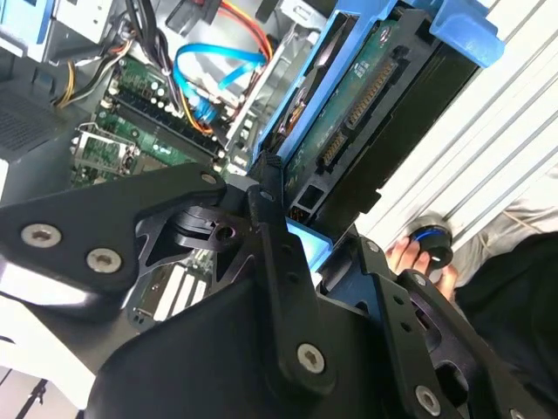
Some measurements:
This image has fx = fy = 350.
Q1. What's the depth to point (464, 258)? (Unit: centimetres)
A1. 78.0 centimetres.

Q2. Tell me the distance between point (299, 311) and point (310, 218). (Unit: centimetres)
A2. 6.0 centimetres.

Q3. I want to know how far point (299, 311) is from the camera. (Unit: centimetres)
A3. 7.3 centimetres.

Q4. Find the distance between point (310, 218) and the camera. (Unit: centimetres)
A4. 13.0 centimetres.

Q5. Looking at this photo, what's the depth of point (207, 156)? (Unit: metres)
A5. 0.439 metres.

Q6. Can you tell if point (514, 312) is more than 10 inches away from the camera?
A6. Yes.

